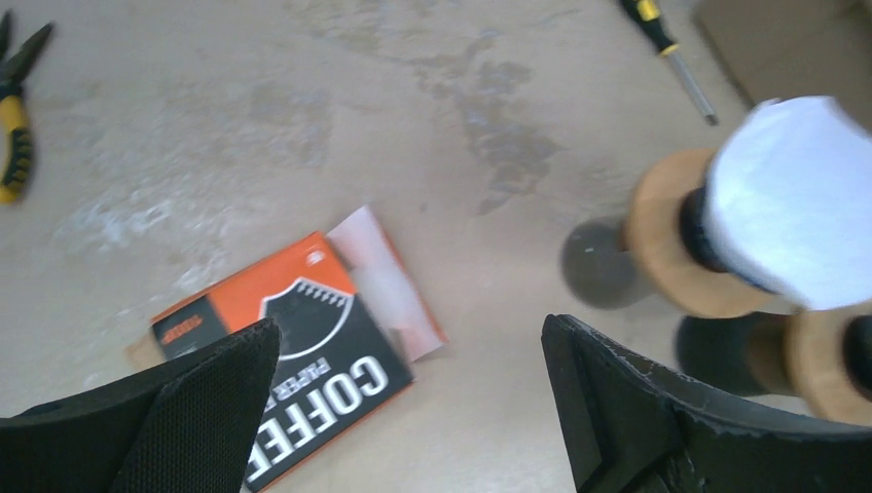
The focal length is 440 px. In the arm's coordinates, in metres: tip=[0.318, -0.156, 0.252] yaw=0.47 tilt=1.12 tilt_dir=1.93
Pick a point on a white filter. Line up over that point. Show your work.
White filter: at (789, 192)
Where the gripper would land: (375, 347)
Offset right in the picture ≈ 0.185 m
Offset up in the picture ≈ 0.068 m
Picture right, in the arm's axes = (cos(yaw), sin(yaw)) = (cos(0.47), sin(0.47)) = (0.892, 0.453)
Picture up, in the arm's axes = (-sin(yaw), cos(yaw)) = (-0.453, 0.892)
Move = offset right · picture right + offset up · picture up = 0.185 · (0.892, 0.453) + 0.068 · (-0.453, 0.892) = (0.134, 0.144) m
Target = tip + move = (0.318, -0.156) + (0.134, 0.144) = (0.452, -0.012) m
Length of the move = √(0.134² + 0.144²) = 0.197 m
Already lined up (within 0.02 m)? 0.197 ≥ 0.02, so no
